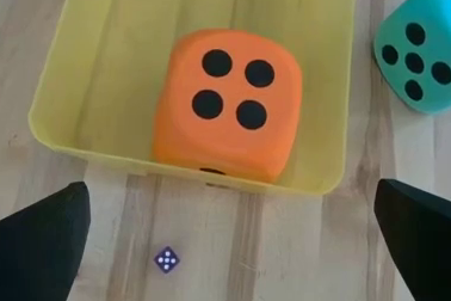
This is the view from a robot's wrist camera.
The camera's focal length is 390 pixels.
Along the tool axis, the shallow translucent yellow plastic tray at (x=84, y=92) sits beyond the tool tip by 192 millimeters.
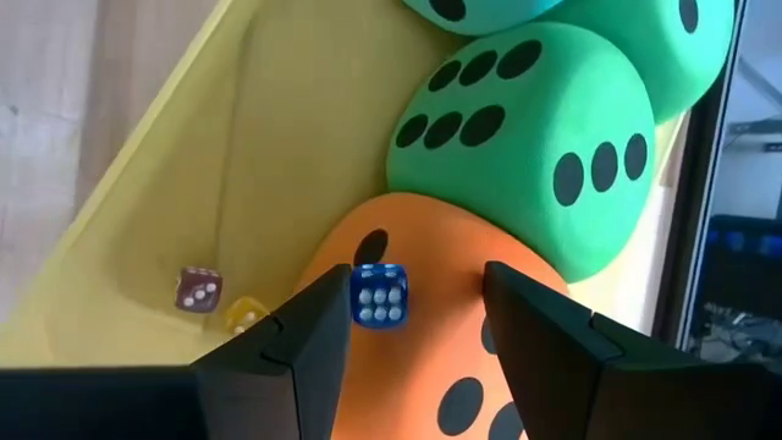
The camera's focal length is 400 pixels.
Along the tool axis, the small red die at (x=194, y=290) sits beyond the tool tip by 30 millimeters.
